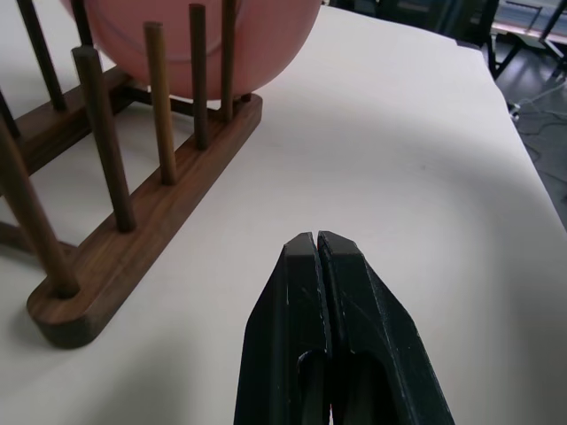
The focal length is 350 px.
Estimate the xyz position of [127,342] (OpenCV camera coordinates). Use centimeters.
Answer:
(-6.4, 5.2, 14.2)

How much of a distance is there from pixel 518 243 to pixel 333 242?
20.1 centimetres

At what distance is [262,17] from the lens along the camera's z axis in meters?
0.201

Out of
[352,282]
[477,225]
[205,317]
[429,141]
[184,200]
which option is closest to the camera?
[352,282]

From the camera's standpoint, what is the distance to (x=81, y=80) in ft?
0.369

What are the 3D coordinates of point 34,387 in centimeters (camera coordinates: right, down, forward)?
(-9.0, 6.3, 12.5)

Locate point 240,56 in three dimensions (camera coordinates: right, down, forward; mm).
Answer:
(-27, -98, 217)

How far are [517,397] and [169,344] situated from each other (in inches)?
5.94

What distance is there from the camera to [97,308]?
0.448 feet

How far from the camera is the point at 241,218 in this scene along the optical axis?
0.672 feet

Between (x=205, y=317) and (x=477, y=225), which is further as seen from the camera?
(x=477, y=225)

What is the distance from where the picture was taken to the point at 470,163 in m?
0.293

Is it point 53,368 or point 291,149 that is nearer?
point 53,368

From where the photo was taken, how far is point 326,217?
0.216 meters

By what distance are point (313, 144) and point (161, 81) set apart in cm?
14.4

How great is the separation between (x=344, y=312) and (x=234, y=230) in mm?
138

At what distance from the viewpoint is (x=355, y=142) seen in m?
0.285

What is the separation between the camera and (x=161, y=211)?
174 millimetres

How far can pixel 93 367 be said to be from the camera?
0.133 meters

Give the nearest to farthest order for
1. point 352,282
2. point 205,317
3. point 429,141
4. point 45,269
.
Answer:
1. point 352,282
2. point 45,269
3. point 205,317
4. point 429,141

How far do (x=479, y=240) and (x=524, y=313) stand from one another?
0.053 metres

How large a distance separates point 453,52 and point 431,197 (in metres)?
0.393
